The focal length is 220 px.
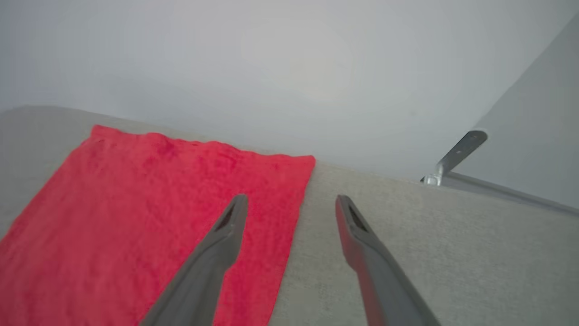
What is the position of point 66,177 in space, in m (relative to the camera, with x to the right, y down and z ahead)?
(-0.304, 0.021, 0.297)

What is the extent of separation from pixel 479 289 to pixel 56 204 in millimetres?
496

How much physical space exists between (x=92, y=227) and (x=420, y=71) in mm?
476

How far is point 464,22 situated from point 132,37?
50.3 cm

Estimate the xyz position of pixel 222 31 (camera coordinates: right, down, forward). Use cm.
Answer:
(-9.9, -20.1, 33.8)

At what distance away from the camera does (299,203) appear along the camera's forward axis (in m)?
0.270

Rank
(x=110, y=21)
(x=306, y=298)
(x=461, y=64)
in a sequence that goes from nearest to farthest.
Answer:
(x=306, y=298) → (x=461, y=64) → (x=110, y=21)

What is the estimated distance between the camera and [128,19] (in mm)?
353

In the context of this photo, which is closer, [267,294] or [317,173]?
[267,294]

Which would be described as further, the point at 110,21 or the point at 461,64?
the point at 110,21

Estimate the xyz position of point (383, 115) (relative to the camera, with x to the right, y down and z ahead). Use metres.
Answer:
(0.176, -0.085, 0.405)

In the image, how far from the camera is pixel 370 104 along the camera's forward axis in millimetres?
392

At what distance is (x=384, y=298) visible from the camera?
2.39 inches

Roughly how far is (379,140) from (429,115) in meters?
0.102

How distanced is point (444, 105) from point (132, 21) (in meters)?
0.527

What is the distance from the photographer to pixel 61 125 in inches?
14.76

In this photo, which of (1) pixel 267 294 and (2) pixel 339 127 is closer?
(1) pixel 267 294

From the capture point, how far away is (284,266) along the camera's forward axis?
22.6 centimetres

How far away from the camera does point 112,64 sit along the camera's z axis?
1.450 feet

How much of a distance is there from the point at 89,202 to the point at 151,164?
83 millimetres

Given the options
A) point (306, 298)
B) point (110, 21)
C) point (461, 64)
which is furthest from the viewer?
point (110, 21)

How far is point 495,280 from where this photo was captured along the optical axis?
8.62 inches

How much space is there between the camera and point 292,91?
1.332 ft
